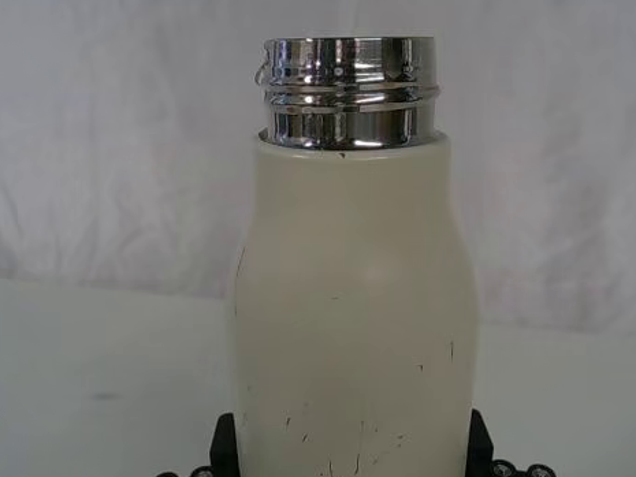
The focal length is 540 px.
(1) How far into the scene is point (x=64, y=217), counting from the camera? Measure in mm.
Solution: Maybe 614mm.
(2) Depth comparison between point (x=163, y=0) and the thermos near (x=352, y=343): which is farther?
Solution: It would be point (x=163, y=0).
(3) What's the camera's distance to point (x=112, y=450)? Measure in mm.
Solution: Close to 322mm.
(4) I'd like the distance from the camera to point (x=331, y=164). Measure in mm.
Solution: I'd say 116mm.
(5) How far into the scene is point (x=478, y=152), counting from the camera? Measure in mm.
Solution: That's 475mm.
